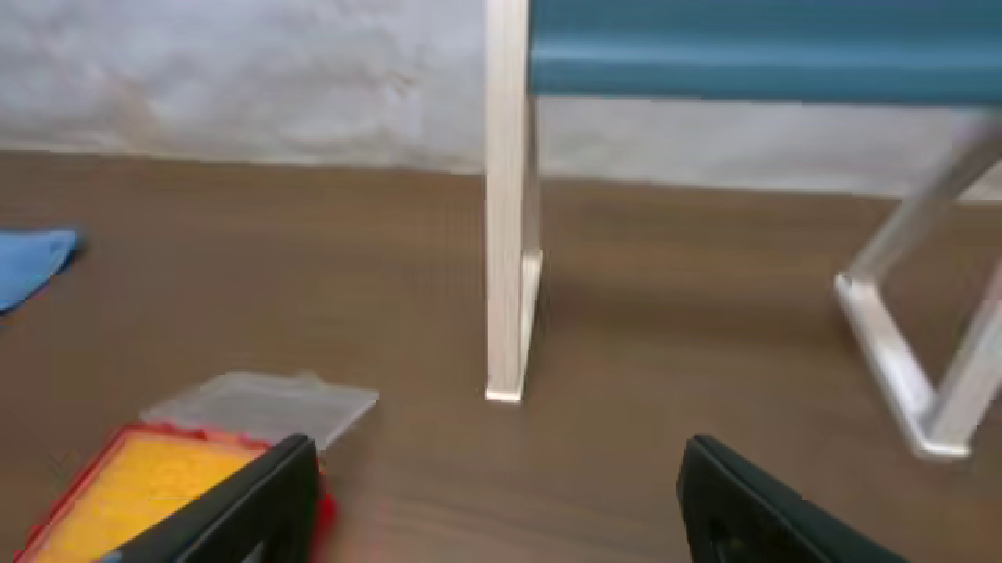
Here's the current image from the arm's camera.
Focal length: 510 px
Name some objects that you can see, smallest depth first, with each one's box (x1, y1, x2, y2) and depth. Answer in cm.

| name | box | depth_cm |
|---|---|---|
| blue cloth | [529, 0, 1002, 105] | 23.4 |
| blue bench | [485, 0, 1002, 458] | 23.5 |
| red and yellow box | [14, 425, 333, 563] | 27.9 |
| clear plastic lid | [139, 372, 379, 450] | 37.1 |

